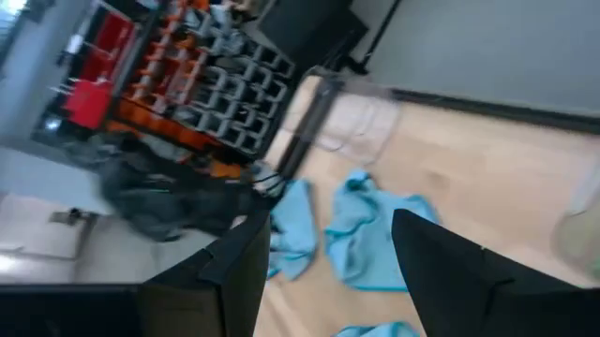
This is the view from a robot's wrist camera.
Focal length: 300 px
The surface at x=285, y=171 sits 0.83 meters from the camera.
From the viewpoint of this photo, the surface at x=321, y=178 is 0.74 meters away.
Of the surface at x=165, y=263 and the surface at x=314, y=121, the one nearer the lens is the surface at x=314, y=121.
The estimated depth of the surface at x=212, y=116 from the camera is 2.27 meters.
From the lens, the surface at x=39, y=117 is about 3.77 meters away.
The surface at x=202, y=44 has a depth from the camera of 2.09 meters.
